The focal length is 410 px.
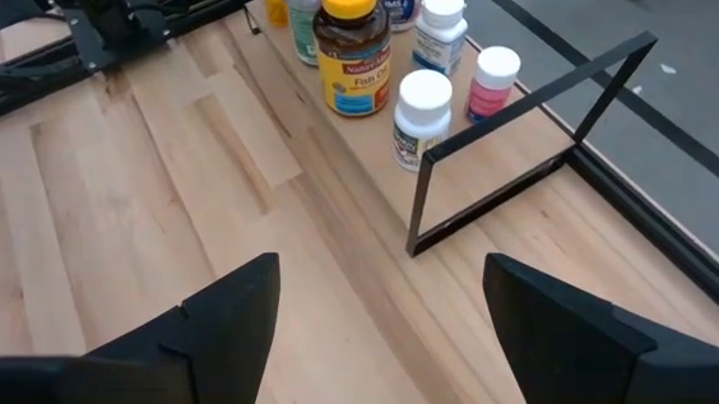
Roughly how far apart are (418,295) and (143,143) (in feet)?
1.250

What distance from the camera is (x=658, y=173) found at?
1415 mm

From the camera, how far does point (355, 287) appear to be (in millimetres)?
412

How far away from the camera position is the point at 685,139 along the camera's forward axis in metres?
1.475

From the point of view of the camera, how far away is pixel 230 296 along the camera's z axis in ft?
0.255

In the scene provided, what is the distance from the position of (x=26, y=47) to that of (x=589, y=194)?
794mm

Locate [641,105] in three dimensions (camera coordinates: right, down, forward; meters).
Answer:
(1.047, -0.360, 1.551)

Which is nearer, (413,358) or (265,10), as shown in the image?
(413,358)

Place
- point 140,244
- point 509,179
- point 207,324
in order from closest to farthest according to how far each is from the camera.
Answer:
point 207,324 → point 509,179 → point 140,244

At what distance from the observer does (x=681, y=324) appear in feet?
1.262

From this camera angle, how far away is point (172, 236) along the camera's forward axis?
44.7cm

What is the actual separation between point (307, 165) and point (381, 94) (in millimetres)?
119

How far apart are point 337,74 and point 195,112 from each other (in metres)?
0.233

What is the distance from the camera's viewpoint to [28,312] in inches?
16.23

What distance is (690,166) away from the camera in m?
1.423

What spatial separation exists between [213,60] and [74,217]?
271mm

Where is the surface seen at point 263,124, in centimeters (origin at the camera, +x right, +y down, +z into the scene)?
(-12.1, -9.7, 51.4)

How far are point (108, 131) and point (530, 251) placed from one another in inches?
20.63

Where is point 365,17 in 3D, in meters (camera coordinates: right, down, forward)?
(0.005, -0.160, 0.357)

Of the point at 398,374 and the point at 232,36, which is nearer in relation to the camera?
the point at 398,374

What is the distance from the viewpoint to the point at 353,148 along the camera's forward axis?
438 mm

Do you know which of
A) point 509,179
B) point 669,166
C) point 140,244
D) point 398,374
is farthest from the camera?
point 669,166
